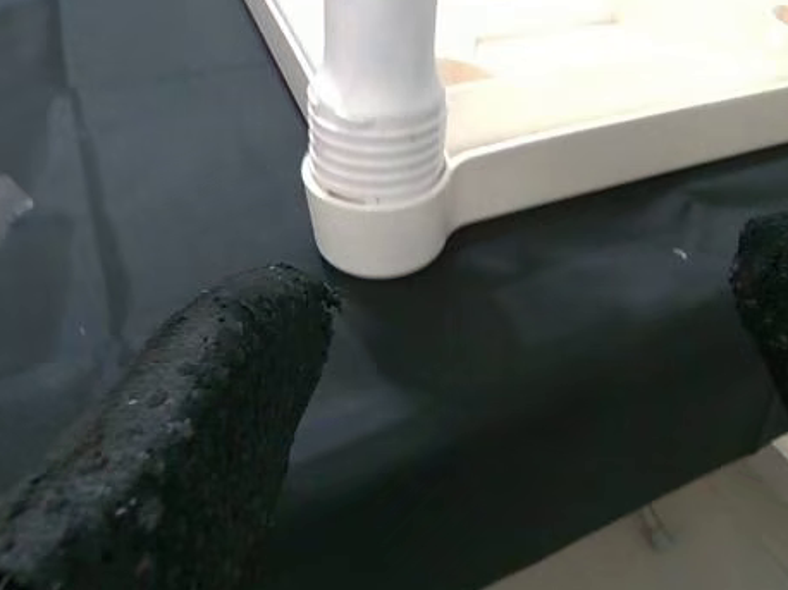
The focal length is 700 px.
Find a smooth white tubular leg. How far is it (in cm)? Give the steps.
Location: (374, 95)
Edge pixels: (326, 8), (436, 8)
Size in the image = 436 − 326 = 110 px
Physical size ≈ 3.3 cm
Distance = focal length × physical size ÷ size in the image = 700 × 3.3 ÷ 110 = 21.0 cm
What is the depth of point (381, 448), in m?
0.214
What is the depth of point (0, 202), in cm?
28.8
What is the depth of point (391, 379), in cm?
22.9
